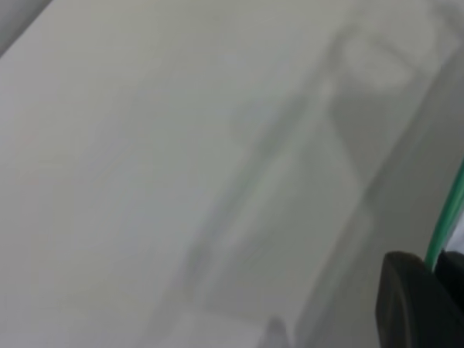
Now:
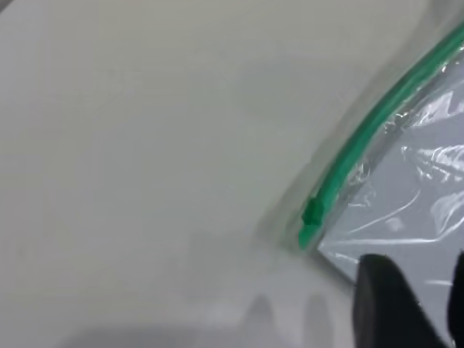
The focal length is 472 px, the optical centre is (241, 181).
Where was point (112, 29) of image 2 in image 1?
[36, 156]
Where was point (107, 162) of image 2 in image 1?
[29, 303]
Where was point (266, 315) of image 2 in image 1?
out of view
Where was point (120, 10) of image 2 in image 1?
[44, 135]
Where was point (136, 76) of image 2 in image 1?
[61, 204]
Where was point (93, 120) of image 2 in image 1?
[16, 257]
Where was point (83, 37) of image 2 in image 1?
[5, 169]
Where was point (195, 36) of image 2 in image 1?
[122, 154]
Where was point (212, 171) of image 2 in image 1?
[142, 300]
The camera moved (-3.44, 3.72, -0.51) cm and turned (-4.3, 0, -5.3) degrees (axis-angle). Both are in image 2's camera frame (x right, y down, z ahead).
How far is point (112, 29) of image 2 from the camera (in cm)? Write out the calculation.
Match in image 1: (36, 156)
Lens distortion: small
With the camera's turn undone = (36, 156) rotated by (4.3, 0, 5.3) degrees = (39, 101)
Disparity in x = 39 - 112 = -73 px
Pixels from centre = 39 - 241 = -202 px
Depth = (focal length * move right - pixels from centre * move ahead) / disparity = (472 * (-3.44) - (-202) * (-0.51)) / (-73) = (-1623.68 - 103.02) / (-73) = -1726.7 / (-73) = 23.7 cm
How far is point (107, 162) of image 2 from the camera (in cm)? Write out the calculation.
Match in image 1: (29, 303)
Lens distortion: small
With the camera's turn undone = (29, 303) rotated by (4.3, 0, 5.3) degrees = (24, 246)
Disparity in y = 246 - 162 = 84 px
Pixels from centre = 246 - 181 = 65 px
Depth = (focal length * move down - pixels from centre * move ahead) / disparity = (472 * 3.72 - 65 * (-0.51)) / 84 = (1755.84 - (-33.15)) / 84 = 1788.99 / 84 = 21.3 cm
